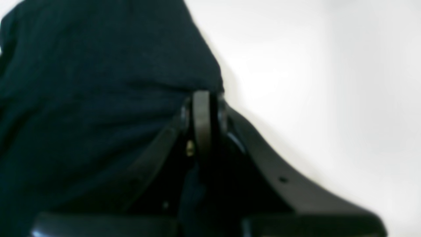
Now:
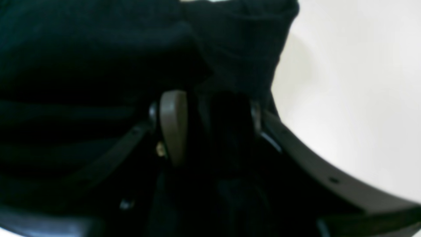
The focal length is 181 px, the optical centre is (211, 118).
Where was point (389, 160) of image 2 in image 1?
out of view
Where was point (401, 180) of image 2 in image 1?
out of view
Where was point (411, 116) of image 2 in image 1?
out of view
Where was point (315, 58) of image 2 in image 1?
out of view
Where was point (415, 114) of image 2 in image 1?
out of view
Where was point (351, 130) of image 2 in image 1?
out of view
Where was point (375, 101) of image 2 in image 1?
out of view
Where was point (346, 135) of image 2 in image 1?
out of view
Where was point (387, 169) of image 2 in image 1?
out of view
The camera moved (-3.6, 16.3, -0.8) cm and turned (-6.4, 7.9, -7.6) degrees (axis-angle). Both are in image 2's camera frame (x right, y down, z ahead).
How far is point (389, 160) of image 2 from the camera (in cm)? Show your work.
Same point in image 1: out of view, so can't triangulate
Depth by eye ≈ 11.8 cm
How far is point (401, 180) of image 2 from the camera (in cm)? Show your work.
Same point in image 1: out of view, so can't triangulate
Depth by eye ≈ 11.8 cm
